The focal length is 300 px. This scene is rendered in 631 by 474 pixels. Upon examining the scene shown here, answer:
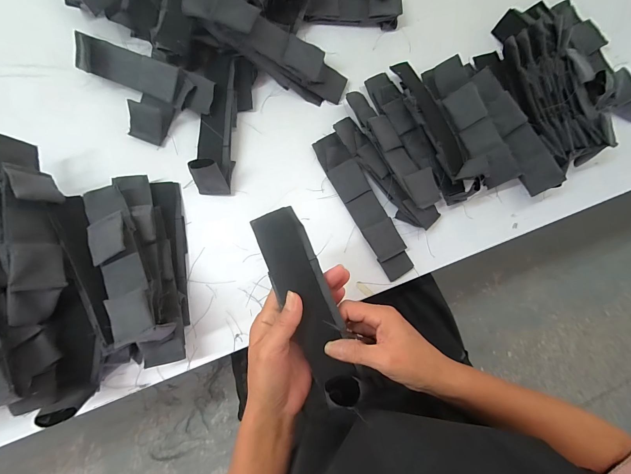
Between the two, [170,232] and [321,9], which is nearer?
[170,232]

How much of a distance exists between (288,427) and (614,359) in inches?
61.02

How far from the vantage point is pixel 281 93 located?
469mm

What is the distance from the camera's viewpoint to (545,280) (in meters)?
1.244

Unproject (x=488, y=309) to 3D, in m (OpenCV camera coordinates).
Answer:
(0.705, 0.293, 1.205)

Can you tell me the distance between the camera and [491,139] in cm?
43.3

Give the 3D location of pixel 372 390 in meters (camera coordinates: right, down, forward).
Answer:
(0.057, 0.153, 0.299)

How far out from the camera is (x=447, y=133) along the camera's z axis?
1.452ft

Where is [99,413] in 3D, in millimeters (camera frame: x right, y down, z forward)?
(-788, 644, 1135)

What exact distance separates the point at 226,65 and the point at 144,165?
18.4 centimetres

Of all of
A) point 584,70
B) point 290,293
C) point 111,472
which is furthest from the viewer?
point 111,472

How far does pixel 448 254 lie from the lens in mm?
444

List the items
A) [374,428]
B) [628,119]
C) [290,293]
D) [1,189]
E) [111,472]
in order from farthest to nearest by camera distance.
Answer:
1. [111,472]
2. [628,119]
3. [1,189]
4. [290,293]
5. [374,428]

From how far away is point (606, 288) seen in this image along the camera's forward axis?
120.9cm

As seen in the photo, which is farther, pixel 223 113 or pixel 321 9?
pixel 321 9

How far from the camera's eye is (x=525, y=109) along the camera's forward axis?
448mm

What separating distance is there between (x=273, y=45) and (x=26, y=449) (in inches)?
61.10

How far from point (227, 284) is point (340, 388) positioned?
0.229m

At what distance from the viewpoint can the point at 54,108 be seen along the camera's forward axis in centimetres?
45.1

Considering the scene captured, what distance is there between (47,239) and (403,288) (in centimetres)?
48.9

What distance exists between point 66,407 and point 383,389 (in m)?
0.343

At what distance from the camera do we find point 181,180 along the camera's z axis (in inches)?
17.61

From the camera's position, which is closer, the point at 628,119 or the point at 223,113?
the point at 223,113
